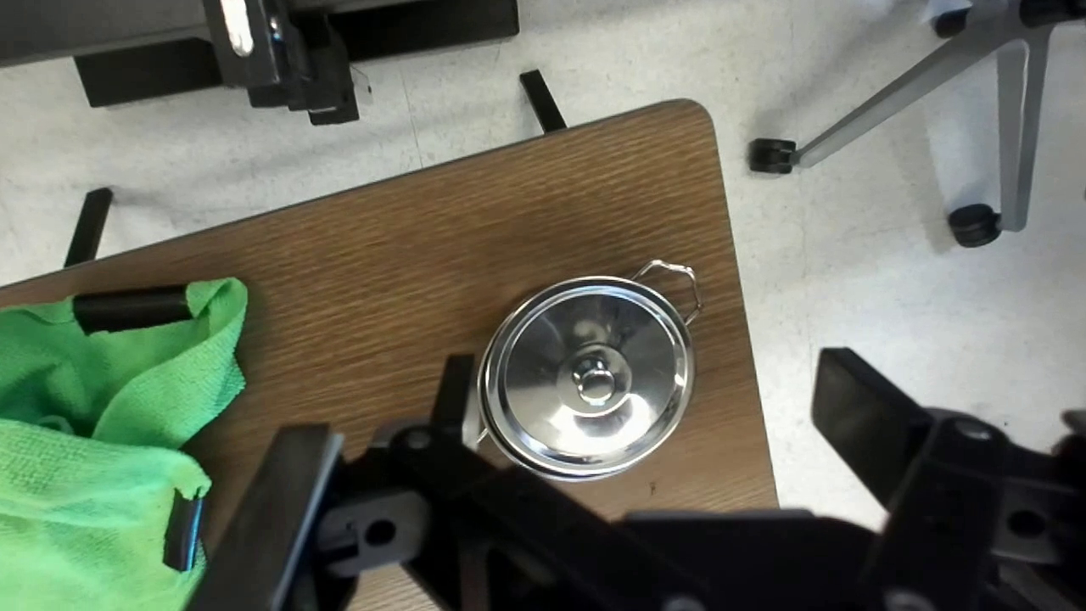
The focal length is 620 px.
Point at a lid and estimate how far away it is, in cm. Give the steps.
Position in the image: (551, 366)
Opposite edges: (496, 332), (678, 423)
Size in pixels = sqrt((678 - 496)**2 + (423 - 332)**2) = 203 px
Actual size ~ 9.6 cm
Distance = focal length * actual size / size in pixels = 620 * 9.6 / 203 = 29.3 cm
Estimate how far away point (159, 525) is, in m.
0.311
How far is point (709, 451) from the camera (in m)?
0.342
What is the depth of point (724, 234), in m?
0.310
